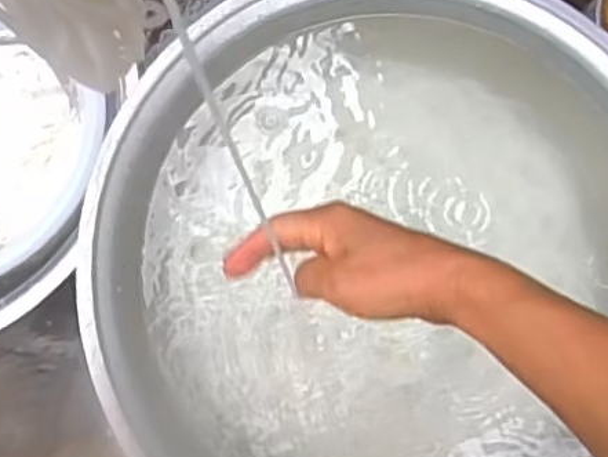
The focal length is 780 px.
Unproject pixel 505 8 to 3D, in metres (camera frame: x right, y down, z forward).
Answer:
(0.192, -0.210, 0.734)

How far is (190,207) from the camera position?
2.430 ft

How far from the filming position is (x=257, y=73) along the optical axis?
747mm

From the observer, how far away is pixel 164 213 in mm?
729

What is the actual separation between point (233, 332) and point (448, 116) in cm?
30.5

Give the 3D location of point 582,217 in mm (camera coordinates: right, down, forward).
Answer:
(275, -14, 796)

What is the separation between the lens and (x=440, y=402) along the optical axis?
74.9cm

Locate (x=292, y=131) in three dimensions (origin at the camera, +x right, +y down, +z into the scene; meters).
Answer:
(-0.011, -0.095, 0.755)

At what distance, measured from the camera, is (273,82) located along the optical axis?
0.749 metres

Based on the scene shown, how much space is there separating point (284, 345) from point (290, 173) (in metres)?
0.160

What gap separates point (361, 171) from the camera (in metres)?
0.770

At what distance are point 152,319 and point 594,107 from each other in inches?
18.15

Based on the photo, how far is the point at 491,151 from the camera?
0.810 metres

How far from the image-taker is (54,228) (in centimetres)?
74.1

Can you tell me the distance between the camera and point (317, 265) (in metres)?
0.433

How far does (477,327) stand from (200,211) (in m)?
0.390

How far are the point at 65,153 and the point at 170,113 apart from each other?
156 millimetres
